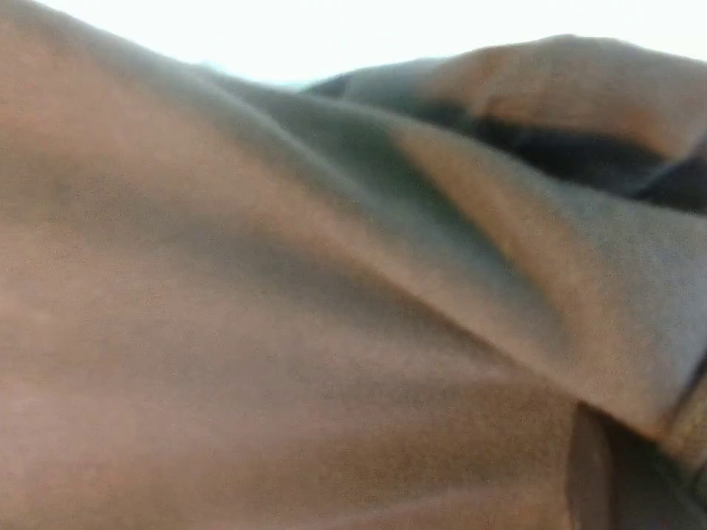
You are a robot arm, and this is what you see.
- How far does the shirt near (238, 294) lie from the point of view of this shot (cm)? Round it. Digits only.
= 14
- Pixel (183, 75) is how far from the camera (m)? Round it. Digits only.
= 0.13
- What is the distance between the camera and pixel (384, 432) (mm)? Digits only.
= 137
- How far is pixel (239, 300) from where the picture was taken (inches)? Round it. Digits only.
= 5
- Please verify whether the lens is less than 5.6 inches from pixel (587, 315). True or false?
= True.
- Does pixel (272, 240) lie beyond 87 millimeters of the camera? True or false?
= True.
